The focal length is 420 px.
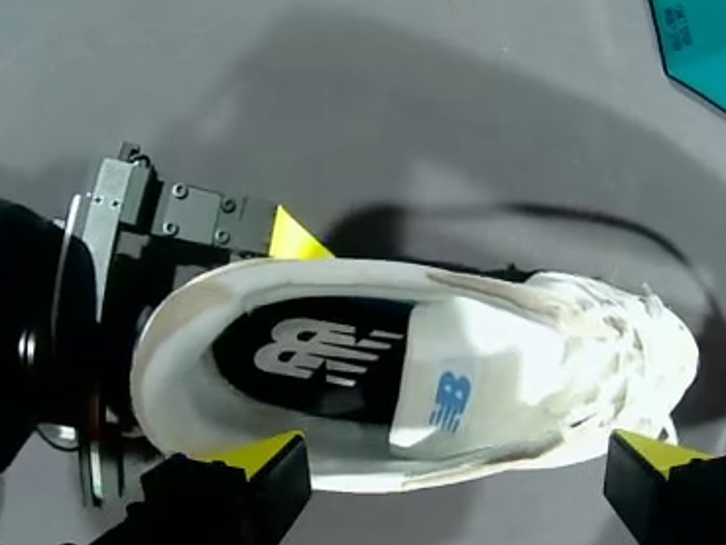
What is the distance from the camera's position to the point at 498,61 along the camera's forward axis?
0.241m

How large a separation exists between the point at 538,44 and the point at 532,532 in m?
0.343

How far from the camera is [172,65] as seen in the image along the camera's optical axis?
0.680 feet

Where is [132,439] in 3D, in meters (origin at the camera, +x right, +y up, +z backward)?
(-0.132, -0.086, -0.192)

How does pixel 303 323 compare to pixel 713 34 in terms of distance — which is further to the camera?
pixel 713 34

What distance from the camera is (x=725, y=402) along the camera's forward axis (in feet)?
0.866

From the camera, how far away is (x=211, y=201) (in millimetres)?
152

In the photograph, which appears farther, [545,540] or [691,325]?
[691,325]

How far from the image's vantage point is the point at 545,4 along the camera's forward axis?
252 mm

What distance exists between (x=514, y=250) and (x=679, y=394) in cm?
13.4

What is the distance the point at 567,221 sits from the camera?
0.794ft

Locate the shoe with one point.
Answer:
[577, 353]

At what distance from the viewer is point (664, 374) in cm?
16.7

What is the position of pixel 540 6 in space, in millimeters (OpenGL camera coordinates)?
(121, 206, -251)

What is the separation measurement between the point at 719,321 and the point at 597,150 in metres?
0.198

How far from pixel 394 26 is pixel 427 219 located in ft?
0.417

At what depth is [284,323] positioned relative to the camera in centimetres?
16.5
